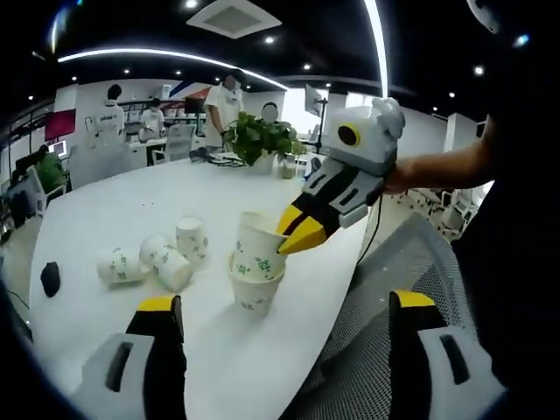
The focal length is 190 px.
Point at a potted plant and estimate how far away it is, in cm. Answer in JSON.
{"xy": [259, 136], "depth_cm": 79.4}
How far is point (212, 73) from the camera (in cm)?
440.6
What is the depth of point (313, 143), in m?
2.275
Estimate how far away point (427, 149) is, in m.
3.939
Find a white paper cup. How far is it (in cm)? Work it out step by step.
Location: (255, 252)
Edges: (236, 243), (277, 250)
Size in pixels = √((277 − 236)² + (250 − 243)²) = 42 px
Real size ≈ 4.4 cm
Distance from the camera = focal length × real size / size in pixels = 190 × 4.4 / 42 = 19.9 cm
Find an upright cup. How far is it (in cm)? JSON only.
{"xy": [252, 293], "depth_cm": 20.2}
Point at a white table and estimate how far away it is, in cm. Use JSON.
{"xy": [131, 200], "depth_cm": 49.6}
